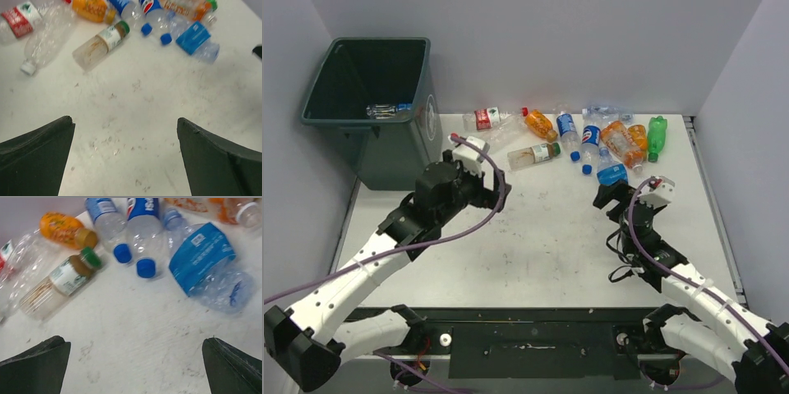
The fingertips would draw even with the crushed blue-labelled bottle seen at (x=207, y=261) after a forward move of 6.8 in.
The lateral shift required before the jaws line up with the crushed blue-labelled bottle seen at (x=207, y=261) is 3.6 in right.
